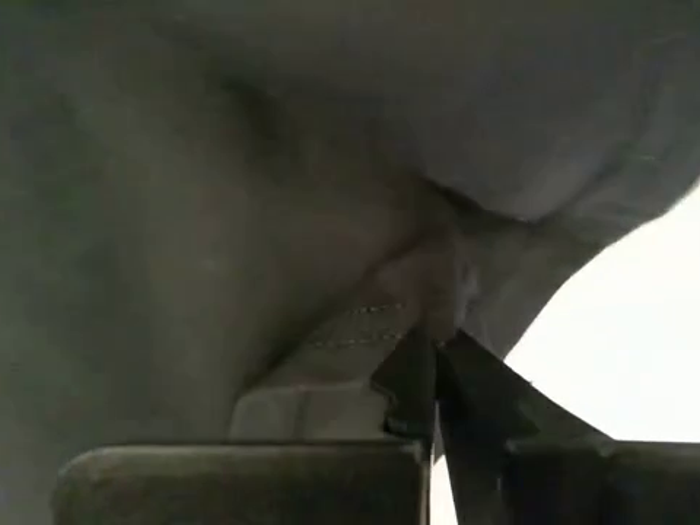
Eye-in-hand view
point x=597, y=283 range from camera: 0.159m
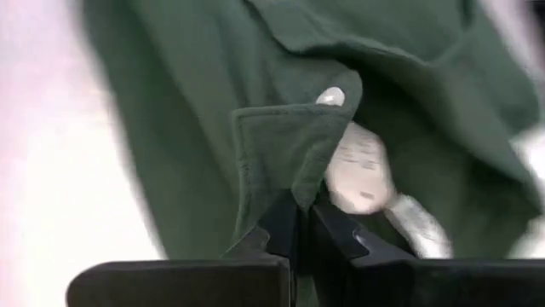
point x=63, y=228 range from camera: 0.179m
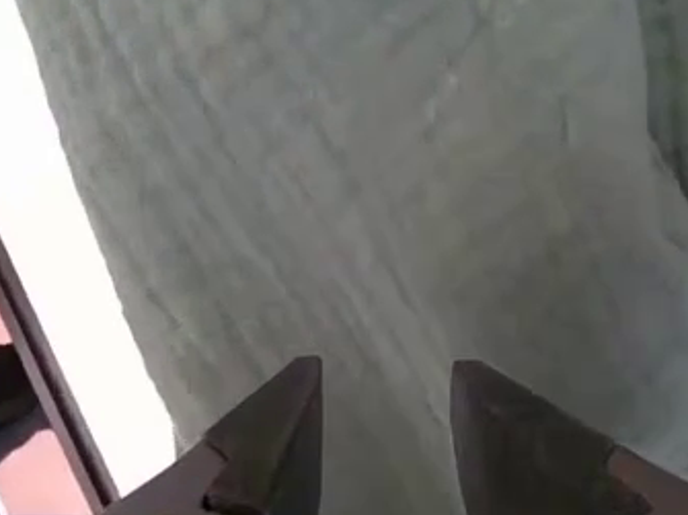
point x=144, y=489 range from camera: 0.063m
